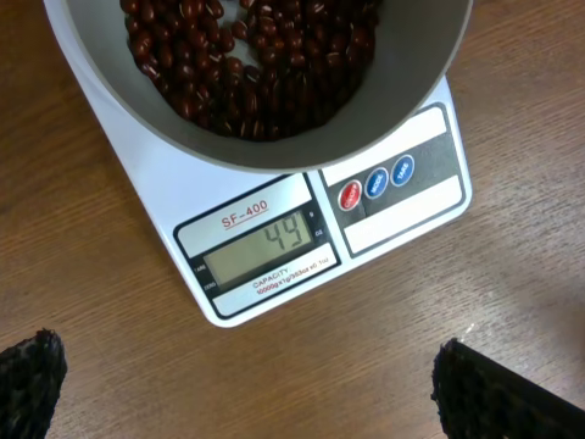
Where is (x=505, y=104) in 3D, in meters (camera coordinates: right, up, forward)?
(0.116, 0.063, 0.228)

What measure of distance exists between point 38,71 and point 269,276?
0.15 meters

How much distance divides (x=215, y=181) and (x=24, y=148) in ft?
0.31

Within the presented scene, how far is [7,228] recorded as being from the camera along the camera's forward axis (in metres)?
0.18

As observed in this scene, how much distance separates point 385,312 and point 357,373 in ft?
0.13

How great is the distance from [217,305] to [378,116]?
0.381 ft

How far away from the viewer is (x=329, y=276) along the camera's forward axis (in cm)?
20.7

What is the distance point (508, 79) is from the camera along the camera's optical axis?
0.739 ft

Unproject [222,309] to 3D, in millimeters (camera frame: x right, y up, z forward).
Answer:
(-35, -45, 196)

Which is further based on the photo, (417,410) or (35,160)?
(417,410)

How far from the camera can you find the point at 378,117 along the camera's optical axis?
14.5cm

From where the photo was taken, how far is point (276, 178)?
0.18 metres

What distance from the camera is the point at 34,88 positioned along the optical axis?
0.572 ft

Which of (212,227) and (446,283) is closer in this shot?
(212,227)

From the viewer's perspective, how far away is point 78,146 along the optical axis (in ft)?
0.60

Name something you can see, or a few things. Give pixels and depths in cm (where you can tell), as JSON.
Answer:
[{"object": "round white bowl", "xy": [274, 154]}, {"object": "white rectangular scale", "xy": [401, 210], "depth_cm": 20.7}]

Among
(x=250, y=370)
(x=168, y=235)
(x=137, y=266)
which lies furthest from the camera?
(x=250, y=370)

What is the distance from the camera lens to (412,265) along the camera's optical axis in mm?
234
